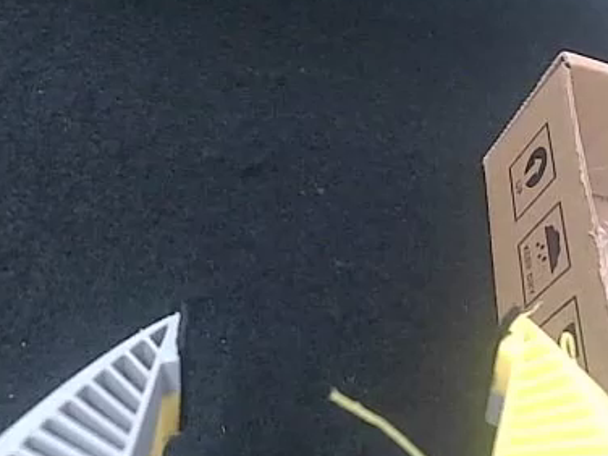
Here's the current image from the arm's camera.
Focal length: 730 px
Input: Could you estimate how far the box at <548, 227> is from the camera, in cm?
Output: Somewhere near 21.4 cm.
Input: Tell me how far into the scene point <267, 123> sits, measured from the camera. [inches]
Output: Estimated at 10.1 in.
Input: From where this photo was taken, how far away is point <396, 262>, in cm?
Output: About 23.6 cm from the camera.
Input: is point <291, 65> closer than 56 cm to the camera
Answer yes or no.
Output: Yes.
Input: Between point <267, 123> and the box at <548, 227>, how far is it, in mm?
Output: It comes to 100 mm.
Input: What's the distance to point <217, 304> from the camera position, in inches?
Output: Roughly 8.2 in from the viewpoint.
